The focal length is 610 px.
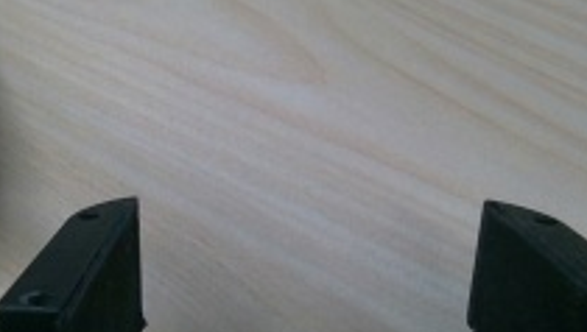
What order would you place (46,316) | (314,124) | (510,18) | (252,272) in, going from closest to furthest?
(46,316) → (252,272) → (314,124) → (510,18)

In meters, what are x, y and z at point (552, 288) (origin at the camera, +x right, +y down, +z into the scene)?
(0.032, 0.015, 0.077)

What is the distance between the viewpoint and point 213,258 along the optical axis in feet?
0.42

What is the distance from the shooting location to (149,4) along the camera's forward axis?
0.16 metres

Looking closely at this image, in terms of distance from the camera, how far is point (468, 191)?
0.14 meters

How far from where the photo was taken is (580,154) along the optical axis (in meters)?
0.15

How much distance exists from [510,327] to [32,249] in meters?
0.09

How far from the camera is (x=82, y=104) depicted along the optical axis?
145 mm

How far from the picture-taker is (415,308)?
12.4 centimetres

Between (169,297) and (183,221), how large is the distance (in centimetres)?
1.7

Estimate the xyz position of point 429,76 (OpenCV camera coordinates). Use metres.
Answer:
(0.034, -0.022, 0.157)

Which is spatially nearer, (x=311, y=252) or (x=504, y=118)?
(x=311, y=252)

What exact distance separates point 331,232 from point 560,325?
0.203 ft

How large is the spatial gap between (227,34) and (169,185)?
47 millimetres

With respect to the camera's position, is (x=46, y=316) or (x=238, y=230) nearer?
(x=46, y=316)

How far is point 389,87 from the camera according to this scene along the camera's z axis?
15.4 cm

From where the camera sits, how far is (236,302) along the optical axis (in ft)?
0.40

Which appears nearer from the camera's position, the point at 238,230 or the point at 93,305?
the point at 93,305

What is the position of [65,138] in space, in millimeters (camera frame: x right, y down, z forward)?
(-54, -7, 140)

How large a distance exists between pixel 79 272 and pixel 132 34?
101 millimetres

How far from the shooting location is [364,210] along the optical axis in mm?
135

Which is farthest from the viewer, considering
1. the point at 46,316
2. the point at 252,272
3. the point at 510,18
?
the point at 510,18

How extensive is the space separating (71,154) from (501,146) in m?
0.10
